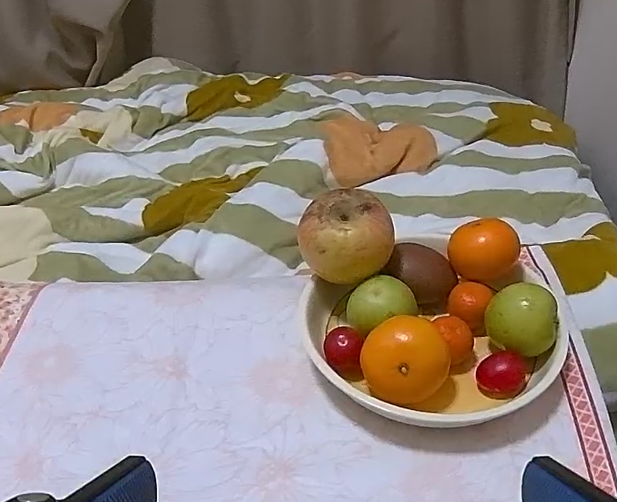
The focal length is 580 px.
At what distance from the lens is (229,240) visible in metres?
0.795

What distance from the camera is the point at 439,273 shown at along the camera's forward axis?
17.68 inches

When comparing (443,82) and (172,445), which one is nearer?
(172,445)

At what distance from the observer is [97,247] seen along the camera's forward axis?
2.863 ft

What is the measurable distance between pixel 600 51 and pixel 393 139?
57.6 cm

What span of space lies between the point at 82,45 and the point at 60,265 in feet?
2.741

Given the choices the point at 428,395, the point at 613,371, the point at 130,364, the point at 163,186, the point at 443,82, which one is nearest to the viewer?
the point at 428,395

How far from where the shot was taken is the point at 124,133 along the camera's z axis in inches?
46.58

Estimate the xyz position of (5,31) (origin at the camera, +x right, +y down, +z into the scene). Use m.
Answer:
(-0.798, -0.602, 1.328)

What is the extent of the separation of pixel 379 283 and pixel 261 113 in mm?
880

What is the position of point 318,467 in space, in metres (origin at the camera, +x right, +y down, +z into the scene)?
(0.006, 0.137, 0.355)

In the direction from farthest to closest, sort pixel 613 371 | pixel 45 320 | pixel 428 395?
pixel 613 371, pixel 45 320, pixel 428 395

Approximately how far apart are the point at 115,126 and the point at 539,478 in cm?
121.5

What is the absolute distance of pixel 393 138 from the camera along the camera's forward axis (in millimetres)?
1053

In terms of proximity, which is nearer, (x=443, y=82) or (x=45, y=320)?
(x=45, y=320)

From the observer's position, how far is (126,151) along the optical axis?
117.9 cm

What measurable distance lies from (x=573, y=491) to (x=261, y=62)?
5.155 ft

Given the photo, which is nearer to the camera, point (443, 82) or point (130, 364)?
point (130, 364)

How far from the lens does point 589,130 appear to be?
1.268m

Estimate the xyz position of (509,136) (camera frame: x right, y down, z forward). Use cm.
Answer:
(39.7, -23.6, 111.1)

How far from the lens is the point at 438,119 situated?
111.6 cm

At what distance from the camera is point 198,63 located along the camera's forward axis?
1536mm

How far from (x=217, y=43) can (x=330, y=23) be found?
30.5cm
